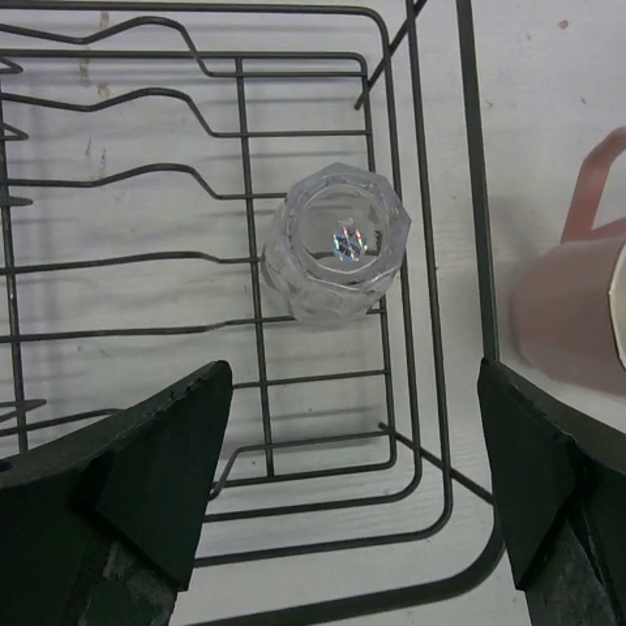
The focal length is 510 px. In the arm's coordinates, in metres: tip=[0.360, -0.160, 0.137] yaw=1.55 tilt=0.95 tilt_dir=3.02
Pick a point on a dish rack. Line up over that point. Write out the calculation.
Dish rack: pixel (14, 51)
Going straight down, the gripper lands at: (326, 385)
Offset right in the image ~ -0.158 m
Offset up in the image ~ 0.166 m
Image right, in the arm's axes = (cos(yaw), sin(yaw)) = (cos(1.55), sin(1.55)) = (0.021, 1.000)
Image up, in the arm's axes = (-sin(yaw), cos(yaw)) = (-1.000, 0.021)
Move = offset right * image right + offset up * image up = -0.158 * (0.021, 1.000) + 0.166 * (-1.000, 0.021) = (-0.169, -0.155) m
Target = tip + move = (0.360, -0.160) + (-0.169, -0.155) = (0.191, -0.315) m
Length of the move = sqrt((-0.169)**2 + (-0.155)**2) = 0.229 m
Already lined up (within 0.02 m)? 0.229 >= 0.02, so no
